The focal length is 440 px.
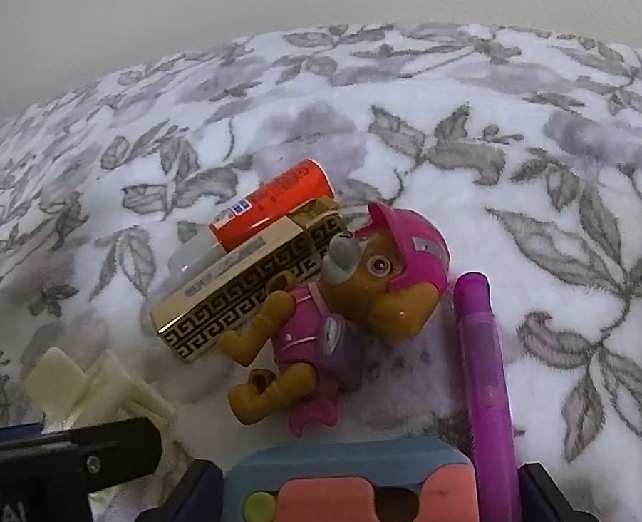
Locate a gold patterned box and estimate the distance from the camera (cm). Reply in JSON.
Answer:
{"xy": [240, 294], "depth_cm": 15.7}

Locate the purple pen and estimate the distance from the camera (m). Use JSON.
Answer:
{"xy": [486, 386], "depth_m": 0.113}

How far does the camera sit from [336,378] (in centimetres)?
12.3

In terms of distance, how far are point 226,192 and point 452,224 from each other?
0.111 metres

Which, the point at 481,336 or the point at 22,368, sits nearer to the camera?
the point at 481,336

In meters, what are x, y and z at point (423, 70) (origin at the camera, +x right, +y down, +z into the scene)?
(0.061, -0.123, 0.255)

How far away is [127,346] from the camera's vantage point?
0.564 ft

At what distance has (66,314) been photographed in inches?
7.77

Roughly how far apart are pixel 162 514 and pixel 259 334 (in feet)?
0.204

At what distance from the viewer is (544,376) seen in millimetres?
121

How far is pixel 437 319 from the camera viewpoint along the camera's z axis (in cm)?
14.4

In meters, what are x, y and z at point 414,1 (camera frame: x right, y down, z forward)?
(0.070, -0.224, 0.319)

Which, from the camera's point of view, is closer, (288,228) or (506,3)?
(288,228)

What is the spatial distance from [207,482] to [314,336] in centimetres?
5.0

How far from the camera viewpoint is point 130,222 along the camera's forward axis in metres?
0.227

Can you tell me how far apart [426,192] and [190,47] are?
36.2 centimetres

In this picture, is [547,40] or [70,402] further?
[547,40]

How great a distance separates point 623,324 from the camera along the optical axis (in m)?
0.124

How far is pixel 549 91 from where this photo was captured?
0.217 meters
